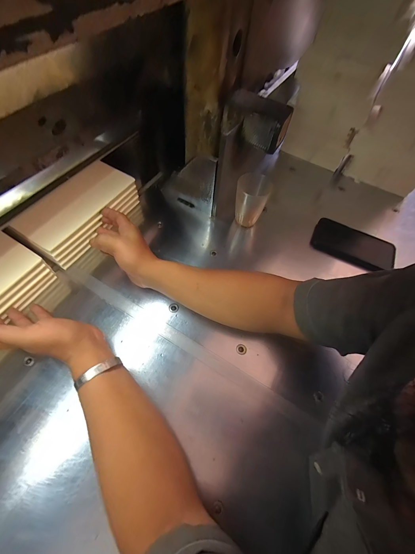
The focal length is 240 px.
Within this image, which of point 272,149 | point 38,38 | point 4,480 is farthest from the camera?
point 272,149

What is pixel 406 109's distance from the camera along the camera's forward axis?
456mm

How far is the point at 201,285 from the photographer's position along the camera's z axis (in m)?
0.384

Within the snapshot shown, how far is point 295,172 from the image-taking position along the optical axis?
2.096ft

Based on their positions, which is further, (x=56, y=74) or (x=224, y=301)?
(x=224, y=301)

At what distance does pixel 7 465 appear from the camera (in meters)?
0.309

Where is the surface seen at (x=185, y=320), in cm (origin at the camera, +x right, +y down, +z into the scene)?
(-3.7, 7.5, 41.9)

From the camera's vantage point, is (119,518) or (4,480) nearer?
(119,518)

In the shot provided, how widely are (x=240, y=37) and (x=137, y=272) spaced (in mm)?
396

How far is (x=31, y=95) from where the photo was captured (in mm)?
230

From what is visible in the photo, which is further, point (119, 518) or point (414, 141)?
point (414, 141)

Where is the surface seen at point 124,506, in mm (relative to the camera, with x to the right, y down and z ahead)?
(-82, 226, 239)

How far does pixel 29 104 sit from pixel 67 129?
100mm

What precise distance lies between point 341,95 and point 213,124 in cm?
27.1

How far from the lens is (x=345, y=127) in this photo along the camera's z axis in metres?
0.539

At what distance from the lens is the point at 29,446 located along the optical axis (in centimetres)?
31.9

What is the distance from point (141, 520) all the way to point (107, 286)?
318 millimetres

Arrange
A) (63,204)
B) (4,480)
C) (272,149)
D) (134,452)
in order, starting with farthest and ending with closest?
(63,204), (272,149), (4,480), (134,452)

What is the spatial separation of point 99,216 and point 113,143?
129 millimetres

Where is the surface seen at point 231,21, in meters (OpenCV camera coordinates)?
(0.032, -0.343, 0.325)

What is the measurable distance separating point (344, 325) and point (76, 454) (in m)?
0.384

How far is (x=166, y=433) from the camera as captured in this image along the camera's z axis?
0.305 meters

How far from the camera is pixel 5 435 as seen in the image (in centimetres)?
32.3
